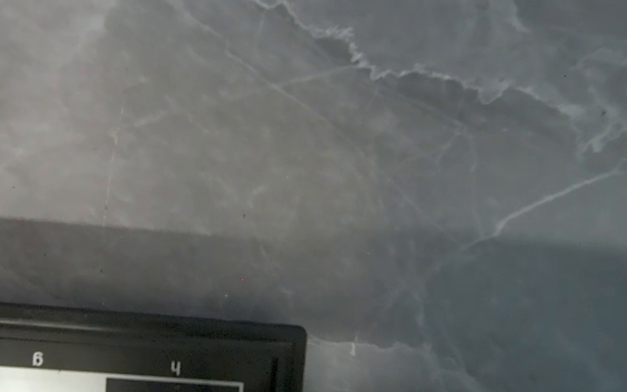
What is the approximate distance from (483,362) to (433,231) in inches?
1.70

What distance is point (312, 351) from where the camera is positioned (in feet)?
0.442

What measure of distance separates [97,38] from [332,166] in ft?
0.255

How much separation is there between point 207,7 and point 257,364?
95 mm

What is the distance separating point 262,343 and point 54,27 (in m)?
0.102

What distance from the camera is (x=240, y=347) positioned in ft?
0.353

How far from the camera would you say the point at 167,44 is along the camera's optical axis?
122 millimetres

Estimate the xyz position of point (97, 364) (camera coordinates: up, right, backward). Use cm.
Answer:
(-4.0, -5.5, -9.6)

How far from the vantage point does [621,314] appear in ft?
0.543

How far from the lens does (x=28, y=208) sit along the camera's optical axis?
109 mm

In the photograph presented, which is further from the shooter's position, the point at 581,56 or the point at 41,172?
the point at 581,56

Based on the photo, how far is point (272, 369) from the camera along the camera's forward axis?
11.0 centimetres

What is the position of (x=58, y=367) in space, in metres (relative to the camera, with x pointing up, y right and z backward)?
(-0.041, -0.064, -0.093)

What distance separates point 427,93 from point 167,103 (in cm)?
7.8

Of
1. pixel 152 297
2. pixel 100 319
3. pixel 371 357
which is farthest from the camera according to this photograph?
pixel 371 357

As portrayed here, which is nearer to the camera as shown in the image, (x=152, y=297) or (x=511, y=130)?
(x=152, y=297)

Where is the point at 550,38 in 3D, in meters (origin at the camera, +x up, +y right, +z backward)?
(0.043, 0.066, -0.157)

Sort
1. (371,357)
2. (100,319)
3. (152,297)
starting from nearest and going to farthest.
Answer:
(100,319), (152,297), (371,357)

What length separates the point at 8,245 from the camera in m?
0.107

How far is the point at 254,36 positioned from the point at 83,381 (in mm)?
102

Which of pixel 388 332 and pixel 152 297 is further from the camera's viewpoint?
pixel 388 332

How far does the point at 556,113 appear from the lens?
158mm

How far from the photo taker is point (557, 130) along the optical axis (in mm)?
158
